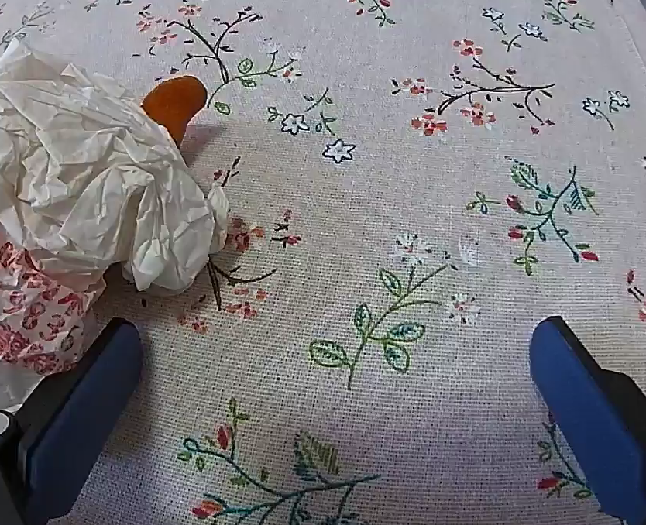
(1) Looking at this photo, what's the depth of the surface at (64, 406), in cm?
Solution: 8.0 cm
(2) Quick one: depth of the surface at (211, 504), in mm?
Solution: 101 mm
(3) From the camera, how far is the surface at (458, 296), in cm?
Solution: 12.2 cm
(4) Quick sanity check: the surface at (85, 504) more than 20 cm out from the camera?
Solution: No
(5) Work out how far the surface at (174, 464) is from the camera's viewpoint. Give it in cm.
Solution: 10.5 cm
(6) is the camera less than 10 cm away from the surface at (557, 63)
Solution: No
